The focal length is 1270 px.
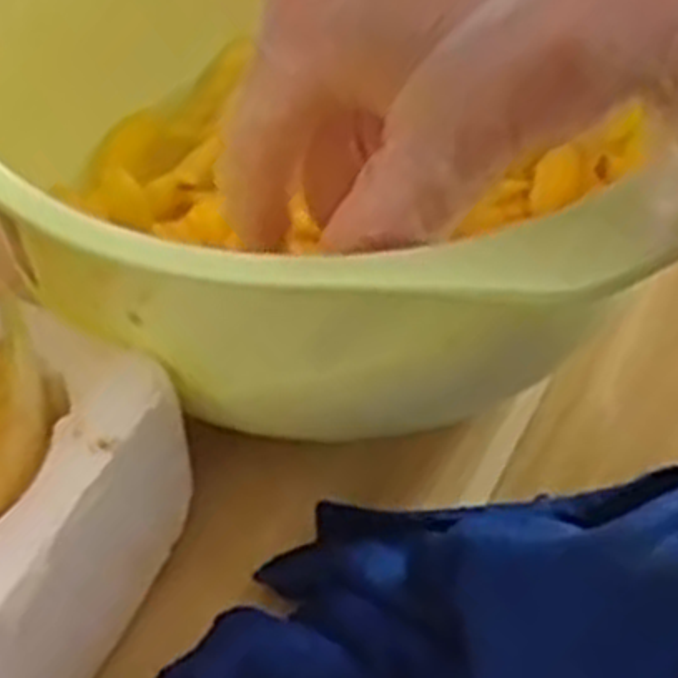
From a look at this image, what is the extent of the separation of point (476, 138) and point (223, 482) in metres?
0.16

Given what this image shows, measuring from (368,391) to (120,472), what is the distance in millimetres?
74

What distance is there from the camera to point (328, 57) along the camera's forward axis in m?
0.31

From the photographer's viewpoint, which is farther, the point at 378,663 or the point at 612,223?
the point at 378,663

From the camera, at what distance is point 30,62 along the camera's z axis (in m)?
0.47

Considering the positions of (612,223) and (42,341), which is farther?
(42,341)

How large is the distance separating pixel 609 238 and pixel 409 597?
12.5cm

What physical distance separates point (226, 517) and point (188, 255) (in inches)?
4.57

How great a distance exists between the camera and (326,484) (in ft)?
1.38

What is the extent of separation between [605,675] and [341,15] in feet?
0.59

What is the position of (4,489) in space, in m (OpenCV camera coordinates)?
(-0.086, 0.039, 0.323)

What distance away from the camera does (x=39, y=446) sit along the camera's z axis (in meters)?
0.33

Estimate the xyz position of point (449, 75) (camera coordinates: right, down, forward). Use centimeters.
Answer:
(2.4, -5.8, 28.9)

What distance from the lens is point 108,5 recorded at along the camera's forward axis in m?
0.49

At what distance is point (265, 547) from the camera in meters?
0.40

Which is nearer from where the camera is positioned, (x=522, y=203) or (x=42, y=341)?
(x=42, y=341)

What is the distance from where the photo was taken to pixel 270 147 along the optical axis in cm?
33.8

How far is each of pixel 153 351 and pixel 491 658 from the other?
0.12 metres

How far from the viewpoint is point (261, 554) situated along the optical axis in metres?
0.40

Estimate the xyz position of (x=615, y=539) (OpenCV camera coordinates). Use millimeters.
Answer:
(76, 55, 351)

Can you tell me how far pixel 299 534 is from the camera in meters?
0.41

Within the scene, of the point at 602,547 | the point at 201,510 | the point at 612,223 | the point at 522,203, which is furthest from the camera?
the point at 522,203

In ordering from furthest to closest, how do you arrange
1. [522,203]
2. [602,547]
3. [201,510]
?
[522,203] > [201,510] > [602,547]
